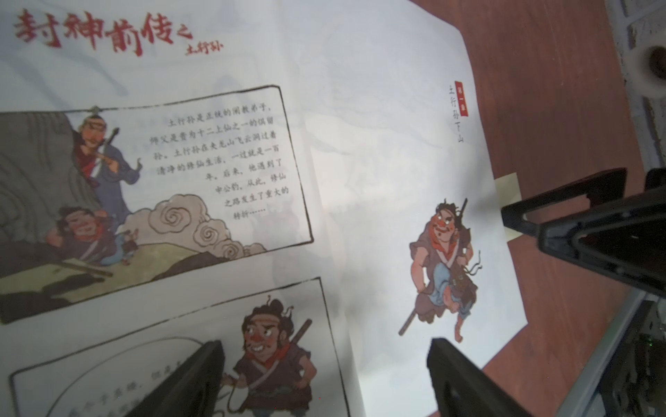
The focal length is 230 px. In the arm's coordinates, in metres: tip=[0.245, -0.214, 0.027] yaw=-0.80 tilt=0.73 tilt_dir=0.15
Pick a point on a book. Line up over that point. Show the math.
Book: pixel (248, 193)
Spot straight below the gripper: (311, 326)
Offset right in the picture ~ -0.031 m
Offset up in the picture ~ 0.059 m
Picture right, in the arm's axes = (cos(yaw), sin(yaw)) = (cos(-0.80), sin(-0.80)) = (0.697, -0.717)
Picture up, in the arm's axes = (-sin(yaw), cos(yaw)) = (0.717, 0.697)
Move = offset right * picture right + offset up * picture up = -0.031 * (0.697, -0.717) + 0.059 * (0.717, 0.697) = (0.021, 0.063) m
Target = tip + move = (0.245, -0.214) + (0.021, 0.063) = (0.266, -0.151) m
Distance to move = sqrt(0.021**2 + 0.063**2) = 0.066 m
Lined up already (within 0.02 m)? 0.066 >= 0.02, so no
